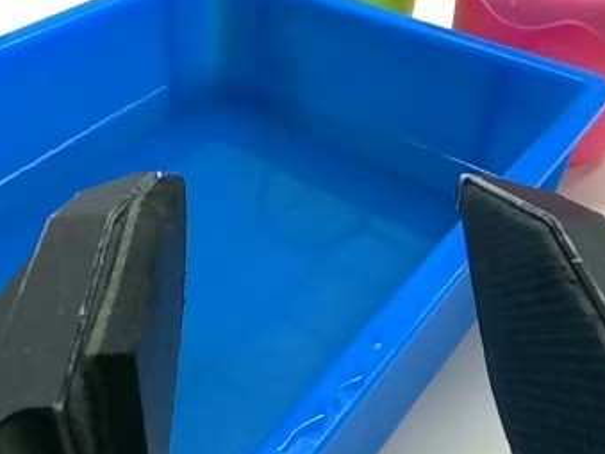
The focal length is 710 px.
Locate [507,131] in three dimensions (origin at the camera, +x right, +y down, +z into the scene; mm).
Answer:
(83, -39, 281)

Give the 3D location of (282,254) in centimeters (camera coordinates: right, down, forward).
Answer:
(-0.9, 1.1, 26.7)

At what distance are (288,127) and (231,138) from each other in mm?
30

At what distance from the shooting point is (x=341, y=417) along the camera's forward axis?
0.141 metres

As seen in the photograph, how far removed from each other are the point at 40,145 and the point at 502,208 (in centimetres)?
24.5

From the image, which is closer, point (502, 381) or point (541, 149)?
point (502, 381)

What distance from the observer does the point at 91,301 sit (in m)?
0.061

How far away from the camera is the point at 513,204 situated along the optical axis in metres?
0.079

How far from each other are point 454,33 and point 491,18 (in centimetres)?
3.1

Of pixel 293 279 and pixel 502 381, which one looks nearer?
pixel 502 381

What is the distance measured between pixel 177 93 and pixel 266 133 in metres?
0.050

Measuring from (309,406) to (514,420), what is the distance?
2.73 inches

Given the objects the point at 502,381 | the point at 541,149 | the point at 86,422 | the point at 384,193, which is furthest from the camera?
the point at 384,193

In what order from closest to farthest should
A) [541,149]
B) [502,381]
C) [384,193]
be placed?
[502,381]
[541,149]
[384,193]

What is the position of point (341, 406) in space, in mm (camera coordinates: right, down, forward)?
(7, 37, 142)

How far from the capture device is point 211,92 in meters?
0.352

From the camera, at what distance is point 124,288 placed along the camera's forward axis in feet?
0.205

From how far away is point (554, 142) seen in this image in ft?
0.733

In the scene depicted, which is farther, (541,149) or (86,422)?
(541,149)

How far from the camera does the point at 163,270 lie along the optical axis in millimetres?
71

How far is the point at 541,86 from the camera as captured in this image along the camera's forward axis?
26.7 centimetres

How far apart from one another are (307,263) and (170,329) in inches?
7.52

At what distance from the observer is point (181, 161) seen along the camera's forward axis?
31.3 centimetres
